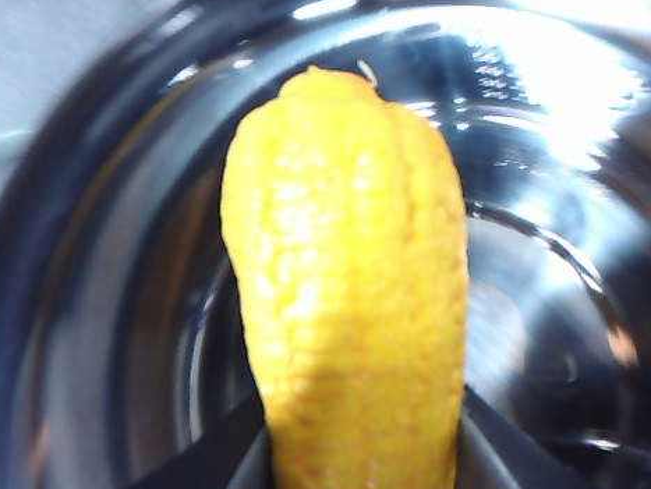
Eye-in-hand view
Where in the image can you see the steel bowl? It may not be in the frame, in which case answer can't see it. [614, 291]
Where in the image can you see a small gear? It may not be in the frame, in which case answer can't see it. can't see it
